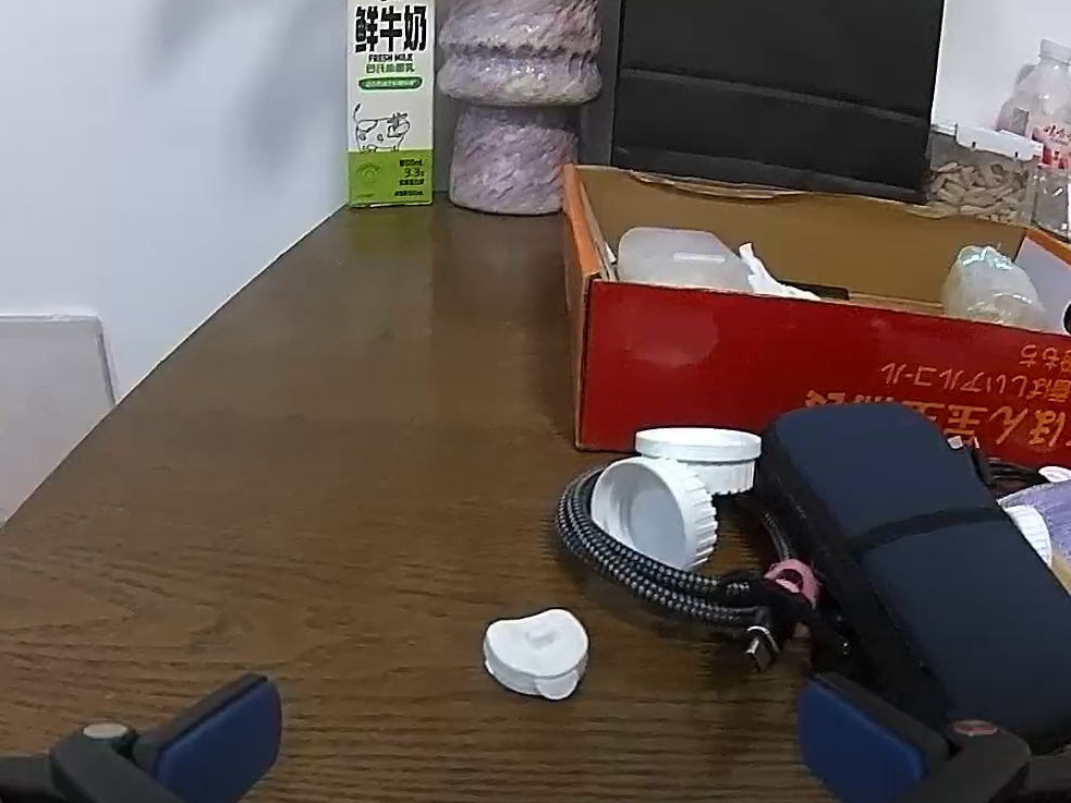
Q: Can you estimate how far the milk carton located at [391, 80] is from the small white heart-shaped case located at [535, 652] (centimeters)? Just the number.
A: 55.5
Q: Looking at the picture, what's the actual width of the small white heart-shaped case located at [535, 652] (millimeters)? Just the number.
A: 29
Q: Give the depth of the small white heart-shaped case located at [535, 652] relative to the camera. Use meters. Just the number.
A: 0.217
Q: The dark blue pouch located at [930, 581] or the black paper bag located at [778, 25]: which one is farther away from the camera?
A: black paper bag
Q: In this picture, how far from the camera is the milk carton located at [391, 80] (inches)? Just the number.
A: 23.8
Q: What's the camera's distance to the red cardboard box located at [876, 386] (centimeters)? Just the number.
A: 30.2
